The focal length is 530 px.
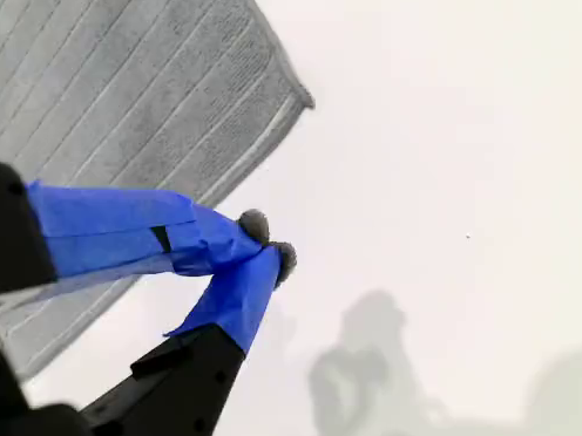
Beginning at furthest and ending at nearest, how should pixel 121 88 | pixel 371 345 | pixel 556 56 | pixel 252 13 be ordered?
1. pixel 121 88
2. pixel 252 13
3. pixel 371 345
4. pixel 556 56

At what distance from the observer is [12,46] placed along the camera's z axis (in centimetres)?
42.1

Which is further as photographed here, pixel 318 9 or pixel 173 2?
pixel 173 2

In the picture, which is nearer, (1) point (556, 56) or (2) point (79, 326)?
(1) point (556, 56)

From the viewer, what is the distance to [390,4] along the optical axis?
0.751 feet

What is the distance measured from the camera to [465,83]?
0.206m

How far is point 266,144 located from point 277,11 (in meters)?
0.069

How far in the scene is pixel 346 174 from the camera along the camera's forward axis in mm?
236

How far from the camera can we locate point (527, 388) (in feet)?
0.613

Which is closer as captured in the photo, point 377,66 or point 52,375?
point 377,66

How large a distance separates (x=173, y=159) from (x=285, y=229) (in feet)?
0.286

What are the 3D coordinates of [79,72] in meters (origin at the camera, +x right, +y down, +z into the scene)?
(-0.143, -0.099, 0.362)

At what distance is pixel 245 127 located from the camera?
271mm

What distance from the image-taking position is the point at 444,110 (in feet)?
0.693

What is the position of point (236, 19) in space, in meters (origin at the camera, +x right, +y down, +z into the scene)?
(-0.029, -0.106, 0.281)

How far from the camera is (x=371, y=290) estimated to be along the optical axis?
225mm

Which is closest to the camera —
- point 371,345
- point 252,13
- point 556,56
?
point 556,56

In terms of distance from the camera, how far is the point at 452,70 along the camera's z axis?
21.0 cm

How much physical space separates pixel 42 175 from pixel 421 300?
28.8 cm

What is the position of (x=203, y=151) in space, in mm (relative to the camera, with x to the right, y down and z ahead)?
(-47, -36, 286)

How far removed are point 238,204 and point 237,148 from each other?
2.9 centimetres

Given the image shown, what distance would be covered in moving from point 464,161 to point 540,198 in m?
0.032

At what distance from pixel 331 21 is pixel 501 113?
0.094 meters
